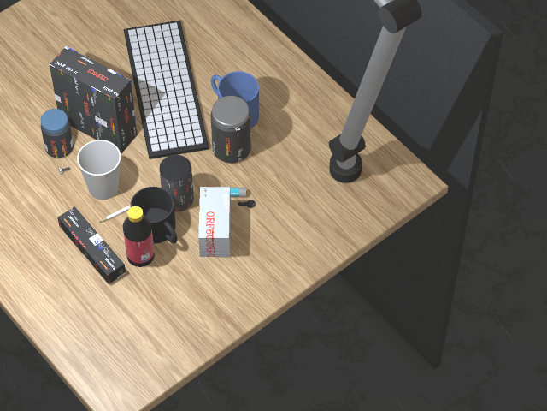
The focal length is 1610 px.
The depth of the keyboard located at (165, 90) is 354 centimetres.
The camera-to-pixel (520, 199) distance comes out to 447 centimetres.
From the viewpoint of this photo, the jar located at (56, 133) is 338 centimetres away.
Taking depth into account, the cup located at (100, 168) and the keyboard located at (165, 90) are 25 centimetres apart.
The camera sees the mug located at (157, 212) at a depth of 337 centimetres.
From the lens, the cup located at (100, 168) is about 341 centimetres away.
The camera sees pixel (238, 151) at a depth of 341 centimetres.
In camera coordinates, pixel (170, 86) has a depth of 354 centimetres.
